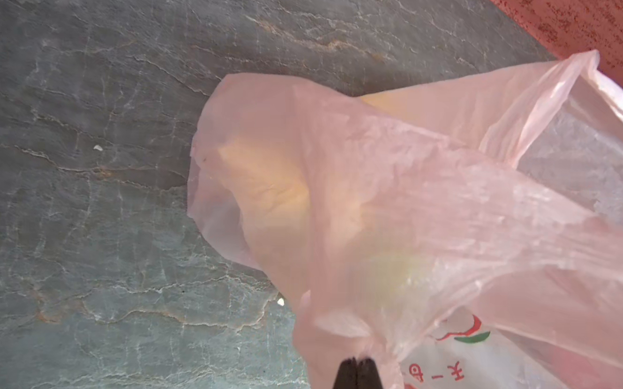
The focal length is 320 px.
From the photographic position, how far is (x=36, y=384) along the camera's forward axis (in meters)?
0.237

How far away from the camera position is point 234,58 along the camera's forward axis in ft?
1.106

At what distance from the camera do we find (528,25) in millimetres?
568

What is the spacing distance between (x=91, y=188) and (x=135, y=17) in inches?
5.99

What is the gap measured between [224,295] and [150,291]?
5.5 centimetres

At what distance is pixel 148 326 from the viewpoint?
0.262m

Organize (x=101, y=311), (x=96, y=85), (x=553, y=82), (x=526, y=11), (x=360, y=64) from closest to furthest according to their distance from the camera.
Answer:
(x=553, y=82) < (x=101, y=311) < (x=96, y=85) < (x=360, y=64) < (x=526, y=11)

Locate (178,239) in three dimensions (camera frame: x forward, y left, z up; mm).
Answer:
(283, 107, -35)

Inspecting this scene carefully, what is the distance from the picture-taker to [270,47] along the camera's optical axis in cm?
35.5

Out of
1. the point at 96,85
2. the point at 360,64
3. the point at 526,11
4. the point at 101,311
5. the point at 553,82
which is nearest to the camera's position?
the point at 553,82

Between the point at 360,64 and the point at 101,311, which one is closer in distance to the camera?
the point at 101,311

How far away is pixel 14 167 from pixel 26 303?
0.091 metres

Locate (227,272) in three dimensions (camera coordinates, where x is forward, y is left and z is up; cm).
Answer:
(28.9, 7.0, -6.3)

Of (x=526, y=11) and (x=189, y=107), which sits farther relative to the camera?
(x=526, y=11)

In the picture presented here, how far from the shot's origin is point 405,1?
44.9 centimetres

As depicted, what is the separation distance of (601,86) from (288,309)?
0.896 ft

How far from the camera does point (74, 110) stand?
0.281 metres

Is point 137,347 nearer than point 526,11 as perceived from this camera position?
Yes

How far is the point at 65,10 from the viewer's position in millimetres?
296

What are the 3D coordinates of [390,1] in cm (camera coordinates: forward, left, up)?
(43.7, -11.3, 25.5)

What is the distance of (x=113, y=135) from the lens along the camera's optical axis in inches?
11.24

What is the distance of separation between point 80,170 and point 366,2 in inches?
14.47

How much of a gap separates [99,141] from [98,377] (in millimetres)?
166
